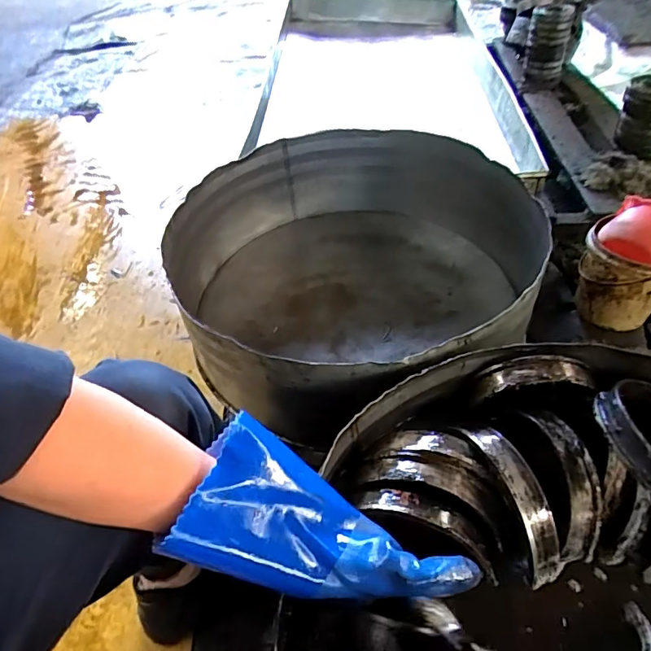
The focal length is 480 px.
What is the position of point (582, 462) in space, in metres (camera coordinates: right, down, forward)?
(0.249, 0.133, 0.465)

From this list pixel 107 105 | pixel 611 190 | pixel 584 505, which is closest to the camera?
pixel 584 505

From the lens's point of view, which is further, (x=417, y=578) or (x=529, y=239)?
(x=529, y=239)

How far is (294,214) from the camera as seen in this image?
105.8 cm

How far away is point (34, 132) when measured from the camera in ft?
6.104

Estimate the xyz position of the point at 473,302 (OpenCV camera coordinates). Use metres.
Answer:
(0.259, -0.041, 0.843)

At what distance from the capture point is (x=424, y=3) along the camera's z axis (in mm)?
1858

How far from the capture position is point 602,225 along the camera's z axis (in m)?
0.900

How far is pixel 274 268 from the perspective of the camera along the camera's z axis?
997 mm

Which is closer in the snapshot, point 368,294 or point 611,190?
point 368,294

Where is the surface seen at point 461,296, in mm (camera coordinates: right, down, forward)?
(245, -52, 862)

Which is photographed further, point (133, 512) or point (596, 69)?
point (596, 69)

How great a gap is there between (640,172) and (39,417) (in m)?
1.242

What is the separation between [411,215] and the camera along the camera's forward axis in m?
1.014

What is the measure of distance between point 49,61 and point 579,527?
2.858 metres

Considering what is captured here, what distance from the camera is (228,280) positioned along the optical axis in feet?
3.128

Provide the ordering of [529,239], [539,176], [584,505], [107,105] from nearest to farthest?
[584,505]
[529,239]
[539,176]
[107,105]

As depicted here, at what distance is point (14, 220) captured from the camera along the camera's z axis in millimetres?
1474

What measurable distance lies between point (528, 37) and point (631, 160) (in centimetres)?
57.5

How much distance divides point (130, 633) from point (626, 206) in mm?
1071

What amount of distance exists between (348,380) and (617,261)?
59.4 centimetres

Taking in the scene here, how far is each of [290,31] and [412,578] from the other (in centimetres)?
215.2

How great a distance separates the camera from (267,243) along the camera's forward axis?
102.7 centimetres
